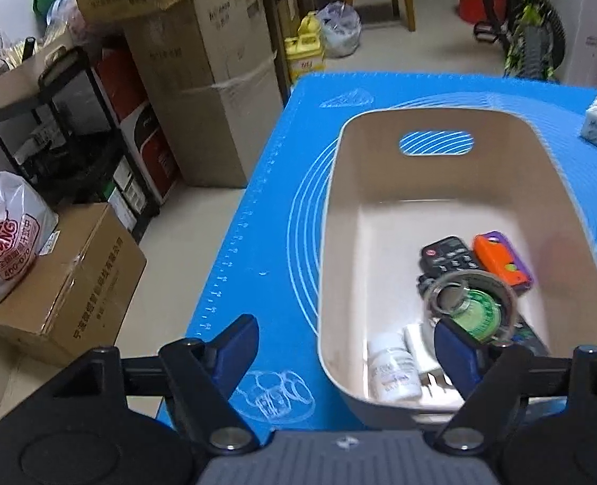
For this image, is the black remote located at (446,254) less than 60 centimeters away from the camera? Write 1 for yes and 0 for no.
1
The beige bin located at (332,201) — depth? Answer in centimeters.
Approximately 33.2 centimeters.
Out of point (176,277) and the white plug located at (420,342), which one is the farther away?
Point (176,277) is the more distant one.
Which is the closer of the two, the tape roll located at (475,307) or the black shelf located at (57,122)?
Closer: the tape roll
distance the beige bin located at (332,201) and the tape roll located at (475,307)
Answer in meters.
0.153 meters
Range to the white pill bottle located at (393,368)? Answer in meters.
Roughly 0.301 meters.
